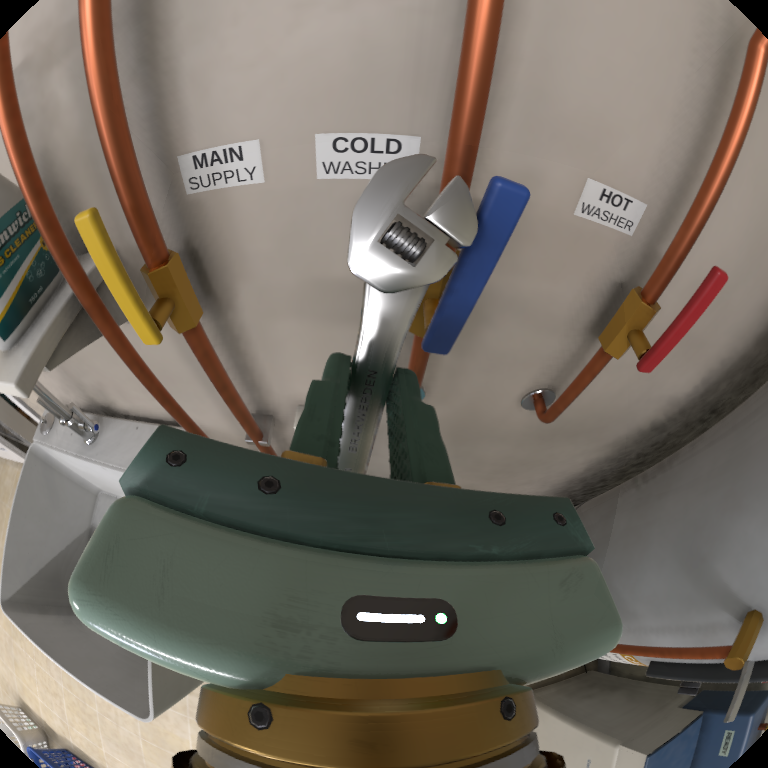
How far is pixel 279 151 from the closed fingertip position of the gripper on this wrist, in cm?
17.1

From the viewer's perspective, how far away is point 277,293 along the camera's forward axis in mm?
275

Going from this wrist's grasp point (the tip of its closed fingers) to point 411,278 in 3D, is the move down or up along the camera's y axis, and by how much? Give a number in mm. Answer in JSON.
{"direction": "up", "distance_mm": 43}

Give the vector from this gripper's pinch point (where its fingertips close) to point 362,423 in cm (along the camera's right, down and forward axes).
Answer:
(-0.3, 2.2, -0.1)

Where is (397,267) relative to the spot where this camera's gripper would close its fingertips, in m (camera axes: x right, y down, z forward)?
(0.013, -0.047, -0.026)

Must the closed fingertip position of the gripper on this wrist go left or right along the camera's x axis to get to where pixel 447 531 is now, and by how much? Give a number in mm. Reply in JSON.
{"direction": "right", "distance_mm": 20}

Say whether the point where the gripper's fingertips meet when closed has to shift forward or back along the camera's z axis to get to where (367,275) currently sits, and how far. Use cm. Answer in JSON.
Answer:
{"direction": "back", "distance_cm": 2.6}

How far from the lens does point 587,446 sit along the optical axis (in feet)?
1.919

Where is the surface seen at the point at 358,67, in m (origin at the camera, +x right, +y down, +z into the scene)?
(-0.015, -0.191, 0.118)

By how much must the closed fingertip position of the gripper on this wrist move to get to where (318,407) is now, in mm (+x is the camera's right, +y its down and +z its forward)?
(-15, 11, -49)

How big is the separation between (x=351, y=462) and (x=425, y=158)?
15.2cm

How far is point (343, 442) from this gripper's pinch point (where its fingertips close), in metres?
0.035

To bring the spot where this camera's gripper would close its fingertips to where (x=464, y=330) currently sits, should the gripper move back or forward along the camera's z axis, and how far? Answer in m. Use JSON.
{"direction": "forward", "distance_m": 0.160}

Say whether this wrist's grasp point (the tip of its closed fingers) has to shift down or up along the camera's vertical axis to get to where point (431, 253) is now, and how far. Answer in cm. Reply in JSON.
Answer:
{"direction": "up", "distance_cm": 5.4}

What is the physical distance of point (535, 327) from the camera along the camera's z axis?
30.3 cm

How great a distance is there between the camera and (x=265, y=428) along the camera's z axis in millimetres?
462

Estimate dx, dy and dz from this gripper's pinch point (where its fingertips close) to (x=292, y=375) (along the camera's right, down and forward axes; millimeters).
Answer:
(-110, -8, 234)

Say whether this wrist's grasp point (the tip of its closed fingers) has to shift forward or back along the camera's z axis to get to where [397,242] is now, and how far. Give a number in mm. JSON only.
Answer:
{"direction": "back", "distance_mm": 29}

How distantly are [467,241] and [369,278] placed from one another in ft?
0.155

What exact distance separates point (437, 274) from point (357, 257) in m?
0.035
